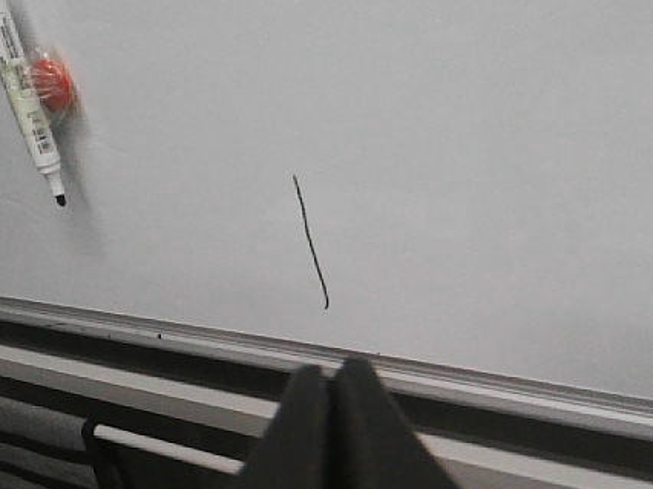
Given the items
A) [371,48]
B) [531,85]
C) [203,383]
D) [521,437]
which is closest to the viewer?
[531,85]

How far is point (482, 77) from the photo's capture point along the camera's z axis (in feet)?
0.97

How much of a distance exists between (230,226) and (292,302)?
2.08 inches

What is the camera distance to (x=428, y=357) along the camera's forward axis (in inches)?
14.82

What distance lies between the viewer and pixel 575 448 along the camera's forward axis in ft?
1.20

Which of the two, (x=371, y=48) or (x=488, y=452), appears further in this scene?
(x=488, y=452)

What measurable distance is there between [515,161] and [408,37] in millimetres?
67

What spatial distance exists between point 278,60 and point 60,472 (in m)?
0.44

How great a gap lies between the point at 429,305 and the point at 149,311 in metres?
0.20

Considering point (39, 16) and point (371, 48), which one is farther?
point (39, 16)

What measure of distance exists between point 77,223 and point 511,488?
0.29 metres

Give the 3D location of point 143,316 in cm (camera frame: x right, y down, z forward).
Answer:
(-11.6, 4.5, 47.8)

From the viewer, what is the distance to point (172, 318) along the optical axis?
18.26 inches

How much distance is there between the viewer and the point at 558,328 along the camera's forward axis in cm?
33.2

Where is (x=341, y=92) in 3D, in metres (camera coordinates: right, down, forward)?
(0.006, -0.067, 0.331)

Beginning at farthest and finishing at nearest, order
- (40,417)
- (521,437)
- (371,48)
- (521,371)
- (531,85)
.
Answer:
1. (40,417)
2. (521,437)
3. (521,371)
4. (371,48)
5. (531,85)

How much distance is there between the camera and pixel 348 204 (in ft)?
1.17

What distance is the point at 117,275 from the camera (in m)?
0.47

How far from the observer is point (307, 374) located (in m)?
0.11

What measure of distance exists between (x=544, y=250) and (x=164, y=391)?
0.948 ft

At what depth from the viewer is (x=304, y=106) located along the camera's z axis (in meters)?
0.34

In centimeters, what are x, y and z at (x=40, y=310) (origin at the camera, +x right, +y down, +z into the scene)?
(-20.1, 4.6, 53.7)

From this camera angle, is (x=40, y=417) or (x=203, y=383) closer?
(x=203, y=383)
